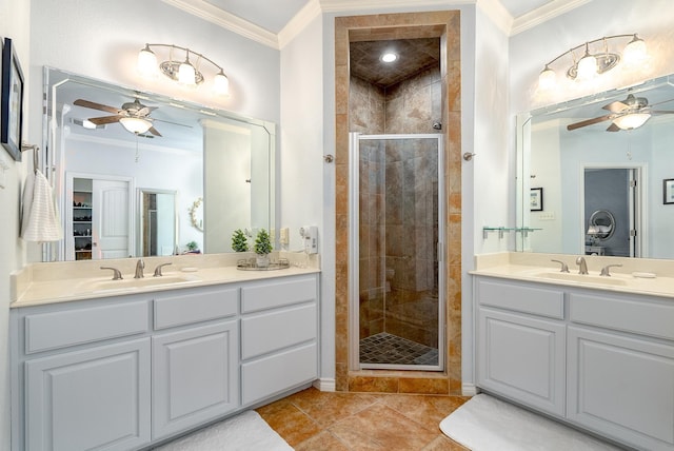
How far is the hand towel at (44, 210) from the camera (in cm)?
145.5
